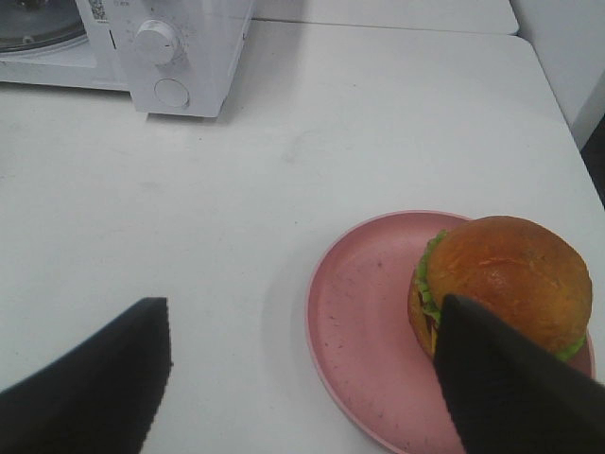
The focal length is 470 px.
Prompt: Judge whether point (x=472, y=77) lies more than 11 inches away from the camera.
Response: Yes

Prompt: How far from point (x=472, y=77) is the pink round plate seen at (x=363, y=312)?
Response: Around 15.2 inches.

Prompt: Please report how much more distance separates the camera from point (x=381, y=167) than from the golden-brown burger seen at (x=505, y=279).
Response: 7.9 inches behind.

